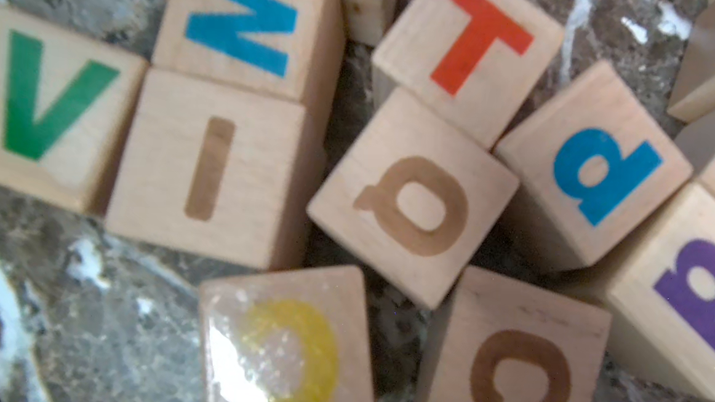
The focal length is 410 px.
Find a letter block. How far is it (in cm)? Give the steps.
Location: (34, 124)
Opposite edges: (11, 188), (70, 32)
Span in pixels = √((70 − 11)² + (188 − 32)²) = 167 px
True span ≈ 2.9 cm
Distance = focal length × true span ÷ span in pixels = 410 × 2.9 ÷ 167 = 7.1 cm
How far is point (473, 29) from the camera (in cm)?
8.3
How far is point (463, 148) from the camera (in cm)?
8.0
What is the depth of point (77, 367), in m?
0.10
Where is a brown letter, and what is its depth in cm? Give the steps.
Location: (419, 170)
Opposite edges: (382, 177), (459, 235)
Span in pixels = √((459 − 382)² + (235 − 177)²) = 96 px
True span ≈ 1.8 cm
Distance = focal length × true span ÷ span in pixels = 410 × 1.8 ÷ 96 = 7.7 cm
